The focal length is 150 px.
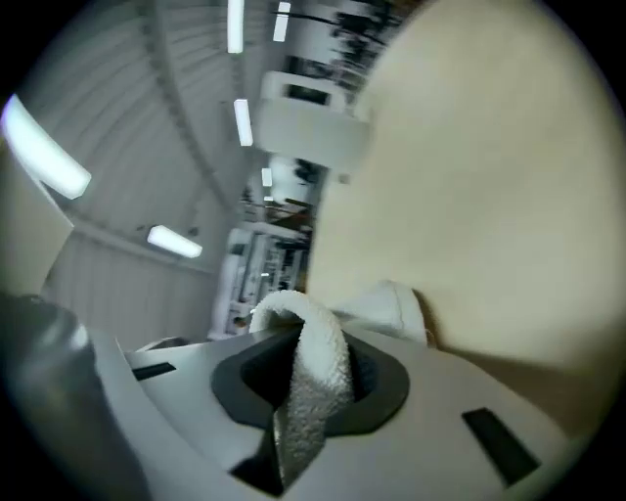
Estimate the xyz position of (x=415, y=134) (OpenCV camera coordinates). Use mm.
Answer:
(128, -149, 137)

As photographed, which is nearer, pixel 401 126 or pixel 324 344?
pixel 324 344

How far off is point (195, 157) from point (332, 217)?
2976 mm

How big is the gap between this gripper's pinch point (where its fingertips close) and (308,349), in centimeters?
2.7

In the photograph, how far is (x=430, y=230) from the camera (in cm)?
12.1

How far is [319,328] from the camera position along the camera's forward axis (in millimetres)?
84

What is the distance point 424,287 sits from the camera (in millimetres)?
122

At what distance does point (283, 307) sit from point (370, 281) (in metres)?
0.164

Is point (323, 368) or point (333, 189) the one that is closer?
point (323, 368)

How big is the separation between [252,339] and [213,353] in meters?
0.024

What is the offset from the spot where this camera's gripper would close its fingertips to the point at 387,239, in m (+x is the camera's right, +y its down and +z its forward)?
(0.107, -0.070, 0.083)

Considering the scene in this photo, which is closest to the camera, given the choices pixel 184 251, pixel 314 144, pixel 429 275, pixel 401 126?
pixel 429 275

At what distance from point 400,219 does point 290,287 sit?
11.160ft

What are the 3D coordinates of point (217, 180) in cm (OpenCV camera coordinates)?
(-209.3, -154.3, 270.4)

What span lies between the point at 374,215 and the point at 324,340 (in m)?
0.211

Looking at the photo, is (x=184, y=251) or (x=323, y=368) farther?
(x=184, y=251)

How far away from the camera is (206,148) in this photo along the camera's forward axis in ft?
6.825

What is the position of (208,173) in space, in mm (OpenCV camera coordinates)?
(-2096, -1553, 2387)

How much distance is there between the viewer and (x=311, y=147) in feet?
0.962

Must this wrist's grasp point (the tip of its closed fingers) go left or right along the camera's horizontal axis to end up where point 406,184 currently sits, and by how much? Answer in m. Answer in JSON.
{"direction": "right", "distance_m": 0.122}

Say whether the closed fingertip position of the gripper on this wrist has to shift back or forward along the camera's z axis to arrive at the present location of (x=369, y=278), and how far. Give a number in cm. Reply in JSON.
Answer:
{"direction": "forward", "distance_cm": 11.7}

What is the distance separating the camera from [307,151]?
30.5 centimetres

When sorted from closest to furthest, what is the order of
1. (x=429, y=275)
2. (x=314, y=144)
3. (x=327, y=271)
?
(x=429, y=275)
(x=314, y=144)
(x=327, y=271)

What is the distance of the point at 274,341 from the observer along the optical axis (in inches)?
2.99

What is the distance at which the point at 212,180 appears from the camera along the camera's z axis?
8.426 feet

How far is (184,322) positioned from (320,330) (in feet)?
11.990

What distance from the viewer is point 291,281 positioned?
134.87 inches
